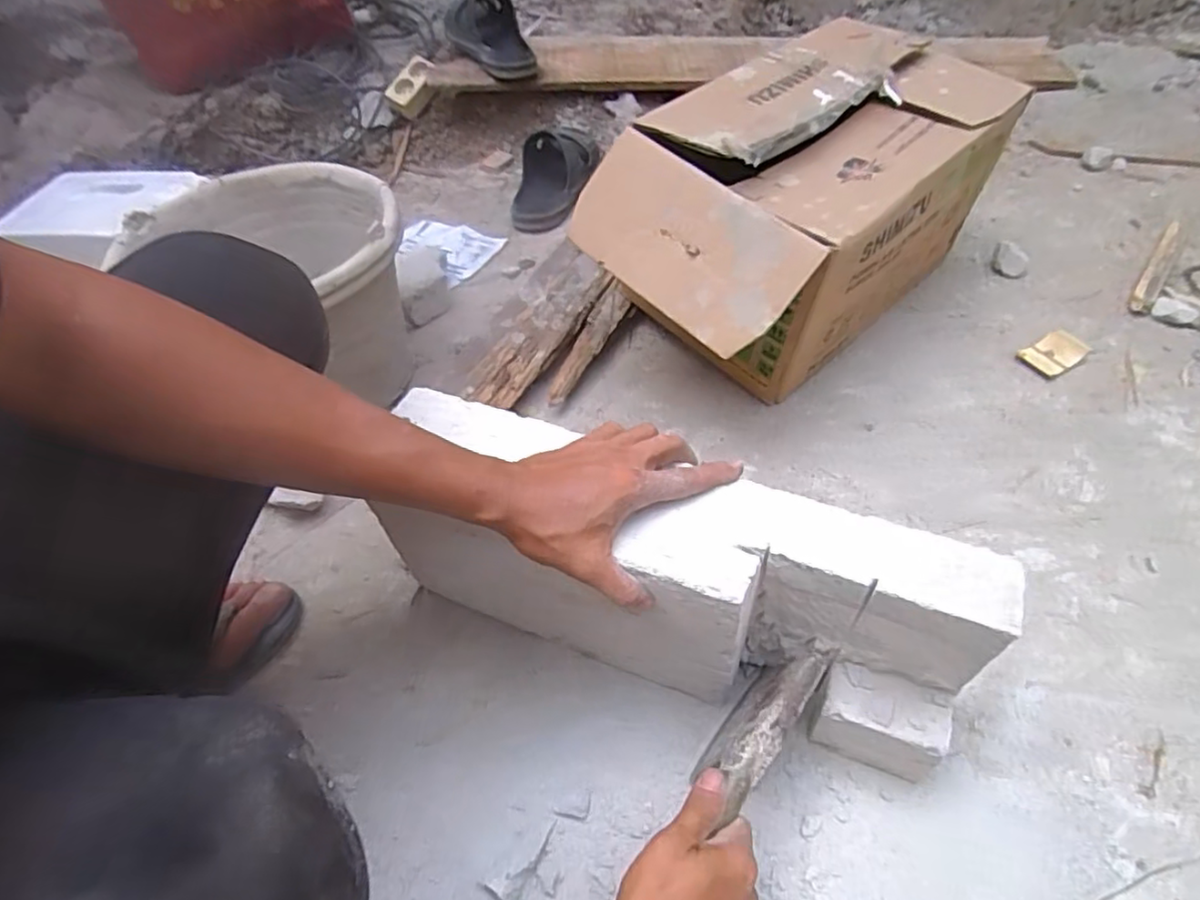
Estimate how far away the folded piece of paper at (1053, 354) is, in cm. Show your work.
Opposite edges: (1016, 356), (1091, 351)
Physical size ≈ 9.6 cm
Apparent size = √((1091 - 1016)² + (356 - 351)²) = 75 px
Focal length ≈ 640 px
Distance = focal length × physical size / apparent size = 640 × 9.6 / 75 = 81.9 cm
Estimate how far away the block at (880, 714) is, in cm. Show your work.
Opposite edges: (821, 699), (950, 746)
Physical size ≈ 11.1 cm
Apparent size = √((950 - 821)² + (746 - 699)²) = 137 px
Distance = focal length × physical size / apparent size = 640 × 11.1 / 137 = 51.9 cm
